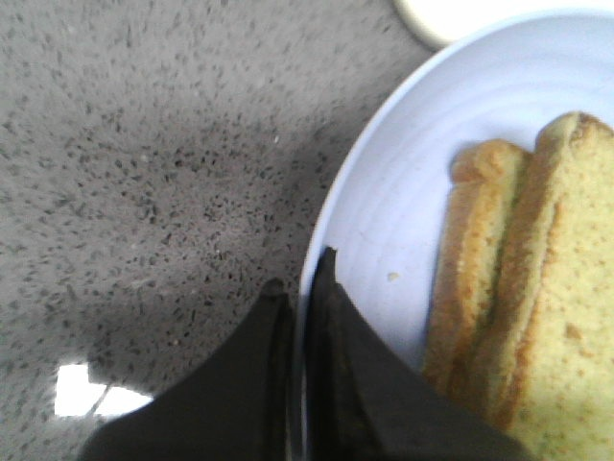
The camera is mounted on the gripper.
If I'm looking through this camera, how far away is the surface at 282,222?
17cm.
How much is the distance from the surface at 263,340 to the surface at 57,240?
10cm.
The surface at 247,128 is how far from the camera?
17cm.
